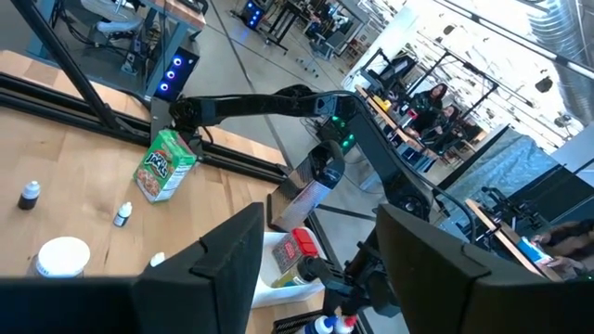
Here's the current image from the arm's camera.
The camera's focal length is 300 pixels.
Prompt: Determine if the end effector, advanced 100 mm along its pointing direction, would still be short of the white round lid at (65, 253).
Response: yes

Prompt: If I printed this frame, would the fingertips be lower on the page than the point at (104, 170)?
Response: yes

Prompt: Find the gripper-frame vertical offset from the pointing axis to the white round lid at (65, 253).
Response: 145 mm down

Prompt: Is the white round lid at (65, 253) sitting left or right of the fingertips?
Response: left

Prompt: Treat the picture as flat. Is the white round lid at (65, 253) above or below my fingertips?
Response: below

